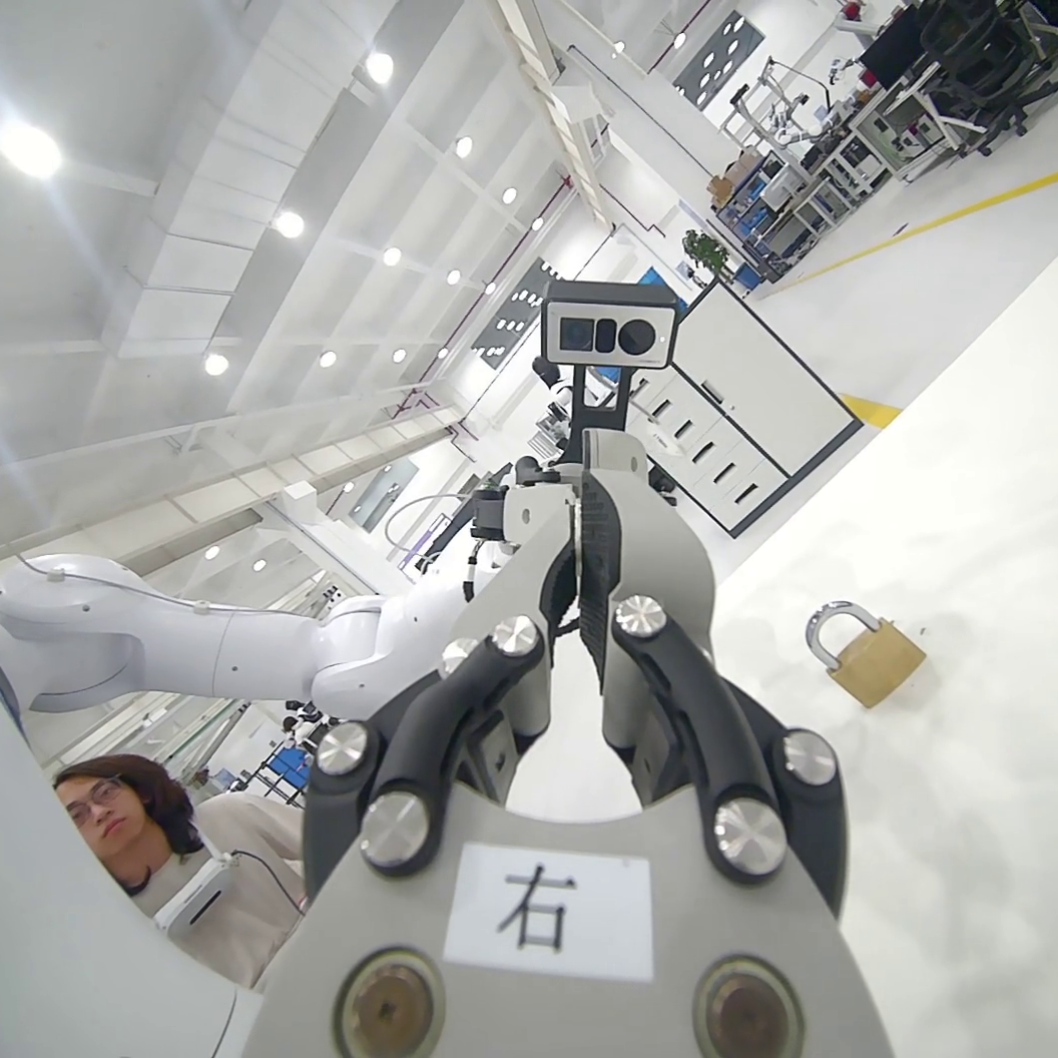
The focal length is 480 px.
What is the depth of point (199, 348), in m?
3.621
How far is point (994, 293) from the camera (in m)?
1.946
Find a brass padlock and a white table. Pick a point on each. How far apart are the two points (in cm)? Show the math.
Brass padlock: at (865, 647), depth ≈ 26.3 cm
White table: at (1010, 482), depth ≈ 28.6 cm
Gap across the image ≈ 14.6 cm
Depth gap = 28.6 − 26.3 = 2.3 cm
Distance = √(gap across the image² + depth gap²) = √(14.6² + 2.3²) = 14.8 cm
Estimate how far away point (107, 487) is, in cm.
380.9
